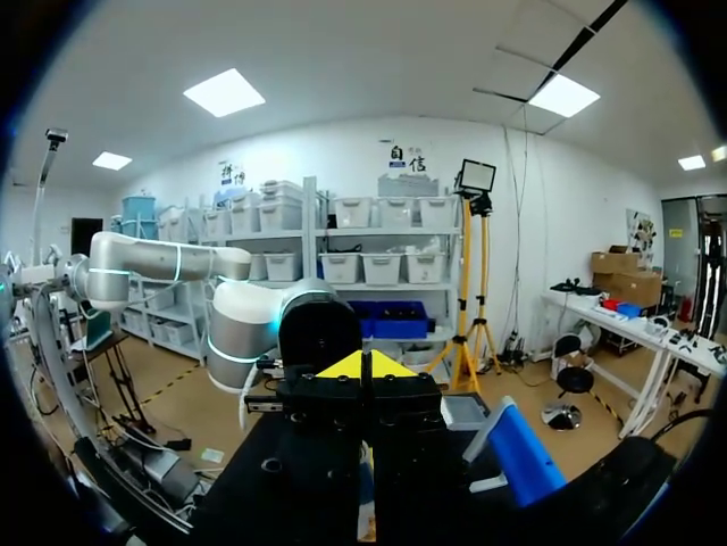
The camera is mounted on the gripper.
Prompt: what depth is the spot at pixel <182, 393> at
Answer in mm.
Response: 1453 millimeters

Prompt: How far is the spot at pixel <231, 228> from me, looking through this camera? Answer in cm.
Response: 197.7 centimeters

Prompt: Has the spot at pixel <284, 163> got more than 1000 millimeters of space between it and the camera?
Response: yes

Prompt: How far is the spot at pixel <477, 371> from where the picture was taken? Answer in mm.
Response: 2030 millimeters

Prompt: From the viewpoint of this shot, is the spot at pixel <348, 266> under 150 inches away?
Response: yes

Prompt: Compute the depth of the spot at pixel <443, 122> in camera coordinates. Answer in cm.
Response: 216.0 centimeters

